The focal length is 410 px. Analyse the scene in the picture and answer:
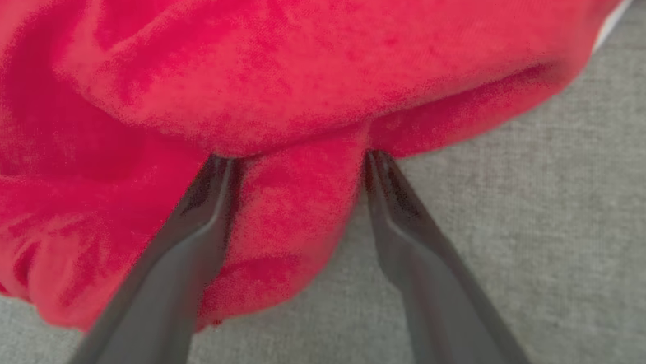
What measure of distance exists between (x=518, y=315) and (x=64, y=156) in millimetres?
115

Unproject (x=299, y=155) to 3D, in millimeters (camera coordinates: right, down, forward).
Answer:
(-5, -6, 89)

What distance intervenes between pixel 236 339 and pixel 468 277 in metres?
0.061

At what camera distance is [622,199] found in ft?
0.289

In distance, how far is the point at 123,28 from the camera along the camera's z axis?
0.277ft

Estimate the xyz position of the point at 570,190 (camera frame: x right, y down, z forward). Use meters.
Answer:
(0.053, 0.002, 0.090)

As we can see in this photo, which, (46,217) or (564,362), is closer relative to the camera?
(564,362)

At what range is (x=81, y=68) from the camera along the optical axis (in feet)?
0.268

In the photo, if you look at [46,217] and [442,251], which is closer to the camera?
[442,251]

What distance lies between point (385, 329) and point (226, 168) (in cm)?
5.1

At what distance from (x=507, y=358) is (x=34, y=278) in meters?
0.113

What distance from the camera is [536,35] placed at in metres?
0.076

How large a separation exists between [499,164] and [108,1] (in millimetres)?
96

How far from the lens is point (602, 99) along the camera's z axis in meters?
0.091

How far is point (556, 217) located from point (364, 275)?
0.043 meters

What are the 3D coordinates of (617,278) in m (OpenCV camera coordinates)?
(0.059, 0.019, 0.087)

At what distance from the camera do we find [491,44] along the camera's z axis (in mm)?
77

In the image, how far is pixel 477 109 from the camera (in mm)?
90

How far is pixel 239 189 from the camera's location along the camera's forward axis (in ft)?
0.300

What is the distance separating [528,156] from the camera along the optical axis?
9.3 cm
